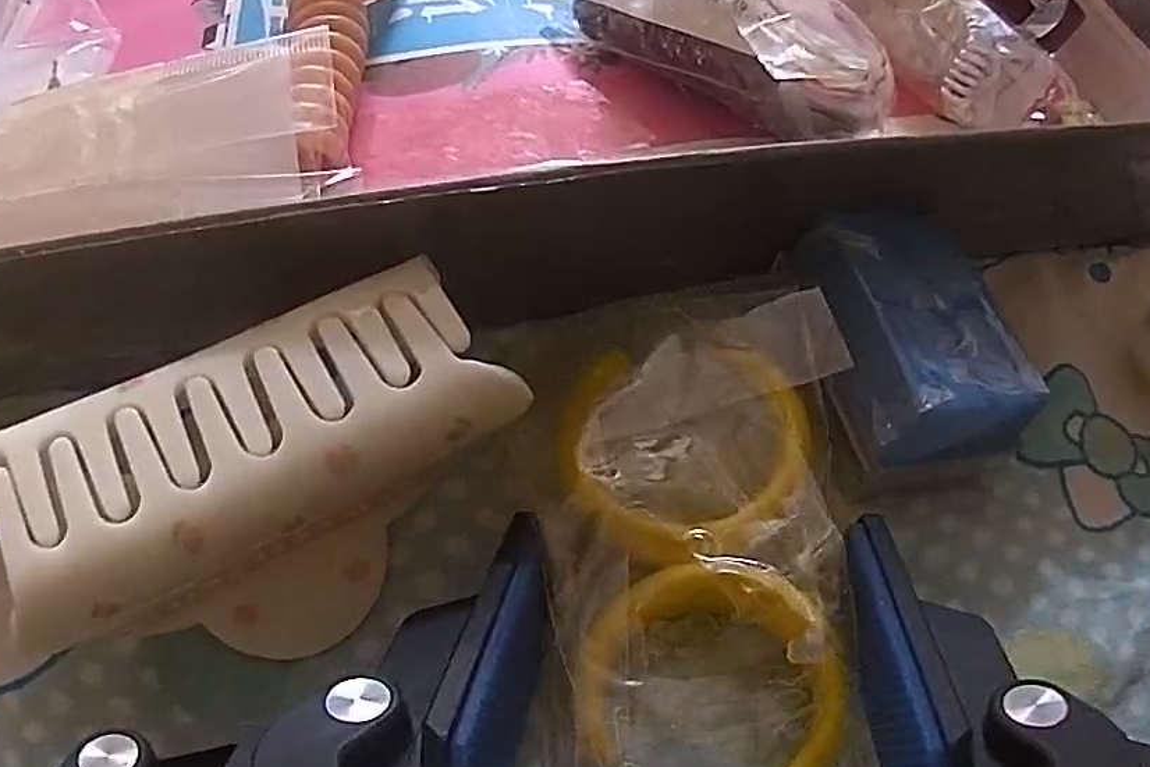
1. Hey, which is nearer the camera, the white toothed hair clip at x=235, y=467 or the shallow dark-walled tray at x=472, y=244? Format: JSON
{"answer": "white toothed hair clip"}
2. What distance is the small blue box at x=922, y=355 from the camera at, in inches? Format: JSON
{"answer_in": 4.9}
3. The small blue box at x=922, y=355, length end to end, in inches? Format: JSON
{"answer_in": 1.7}
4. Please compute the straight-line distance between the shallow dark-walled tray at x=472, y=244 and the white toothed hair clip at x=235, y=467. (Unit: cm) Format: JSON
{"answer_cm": 4.7}
